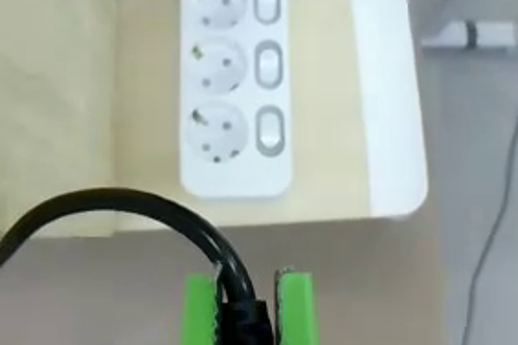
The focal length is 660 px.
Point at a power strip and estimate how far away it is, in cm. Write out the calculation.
Position in the image: (234, 6)
Edge pixels: (180, 63), (289, 63)
Span in the image = 289 - 180 = 109 px
Physical span ~ 6.7 cm
Depth = focal length * physical span / span in the image = 660 * 6.7 / 109 = 40.6 cm
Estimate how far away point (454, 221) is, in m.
1.397
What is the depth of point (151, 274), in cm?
47.5
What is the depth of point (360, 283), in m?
0.474
